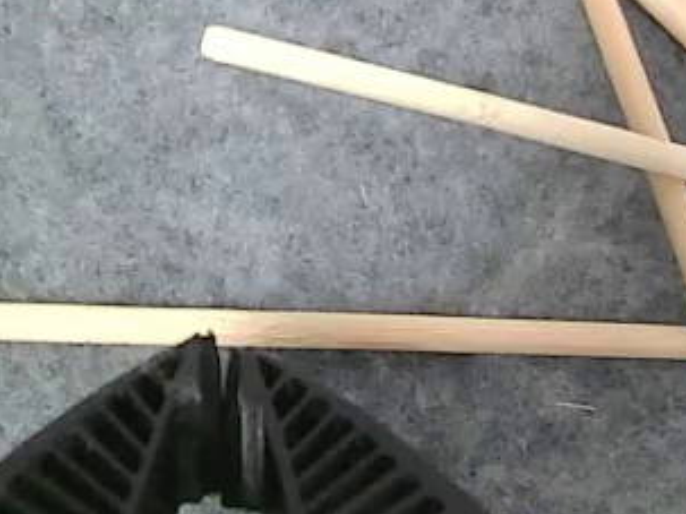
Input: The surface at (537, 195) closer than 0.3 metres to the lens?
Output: Yes
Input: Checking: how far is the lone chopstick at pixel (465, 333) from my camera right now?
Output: I'd say 0.165 metres.
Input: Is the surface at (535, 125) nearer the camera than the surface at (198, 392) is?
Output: No
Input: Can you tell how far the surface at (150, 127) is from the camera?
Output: It's 0.165 metres away.
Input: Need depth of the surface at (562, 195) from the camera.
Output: About 0.177 metres from the camera.
